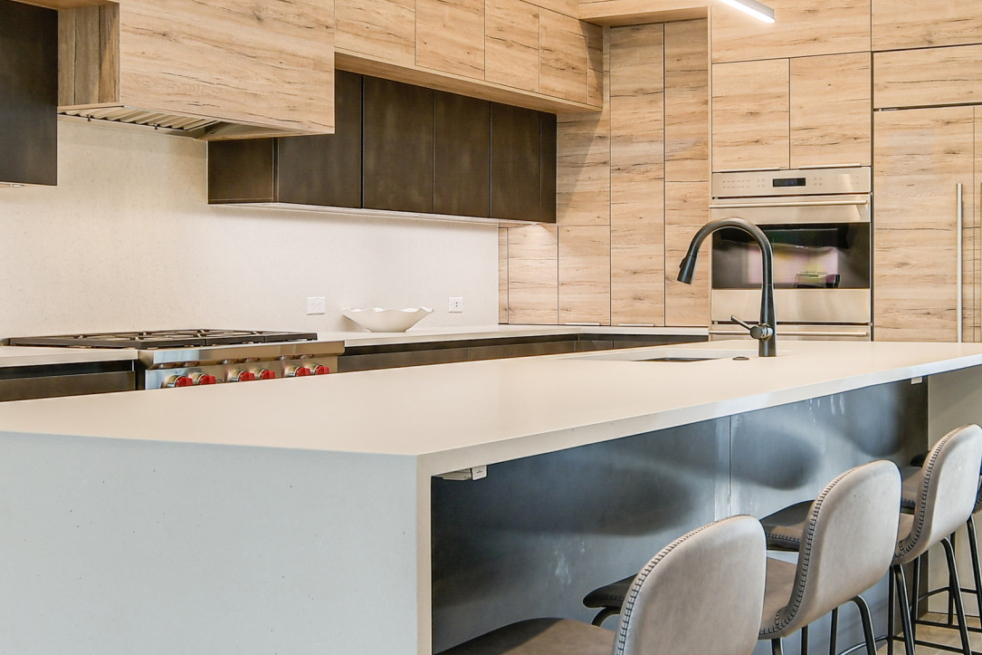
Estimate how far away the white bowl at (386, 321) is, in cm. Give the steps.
Endpoints: (341, 312), (432, 312)
Actual size ≈ 37.8 cm
Size in the image = 432 - 341 = 91 px
Focal length ≈ 1330 px
Depth = focal length * actual size / size in the image = 1330 * 37.8 / 91 = 552.5 cm
